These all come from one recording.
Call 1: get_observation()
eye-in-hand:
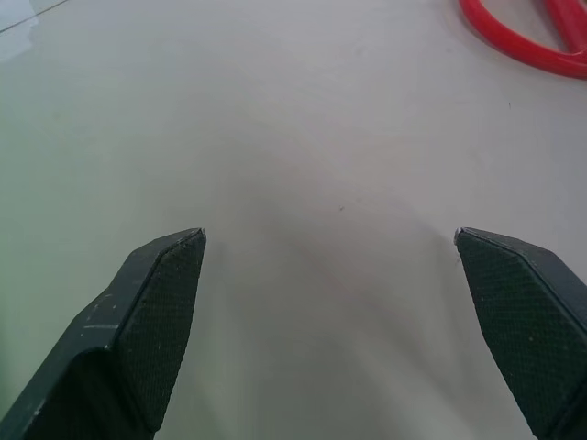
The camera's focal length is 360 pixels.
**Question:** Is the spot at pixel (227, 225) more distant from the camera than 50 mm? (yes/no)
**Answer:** Yes.

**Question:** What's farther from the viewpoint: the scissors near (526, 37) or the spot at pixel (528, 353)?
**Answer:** scissors near (526, 37)

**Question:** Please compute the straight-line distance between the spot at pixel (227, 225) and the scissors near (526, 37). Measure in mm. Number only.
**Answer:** 137

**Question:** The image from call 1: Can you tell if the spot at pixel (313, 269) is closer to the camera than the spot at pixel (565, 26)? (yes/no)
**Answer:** Yes.

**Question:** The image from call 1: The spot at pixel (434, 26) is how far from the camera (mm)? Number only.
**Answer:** 148

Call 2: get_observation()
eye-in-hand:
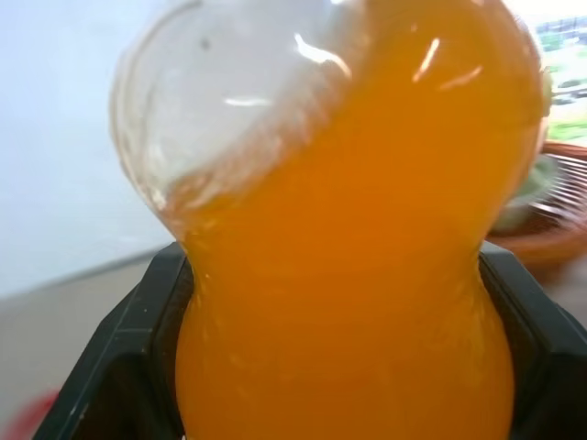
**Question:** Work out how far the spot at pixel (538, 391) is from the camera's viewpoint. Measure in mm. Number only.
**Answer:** 60

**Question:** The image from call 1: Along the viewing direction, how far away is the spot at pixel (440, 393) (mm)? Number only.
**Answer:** 94

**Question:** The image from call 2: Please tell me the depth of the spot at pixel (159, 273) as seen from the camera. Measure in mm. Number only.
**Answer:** 70

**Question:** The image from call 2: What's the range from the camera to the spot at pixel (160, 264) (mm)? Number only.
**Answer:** 73

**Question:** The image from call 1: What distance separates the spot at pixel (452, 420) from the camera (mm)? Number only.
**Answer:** 91

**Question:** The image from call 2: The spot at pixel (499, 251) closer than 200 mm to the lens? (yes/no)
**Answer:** Yes.

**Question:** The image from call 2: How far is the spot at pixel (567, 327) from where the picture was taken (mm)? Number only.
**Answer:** 60

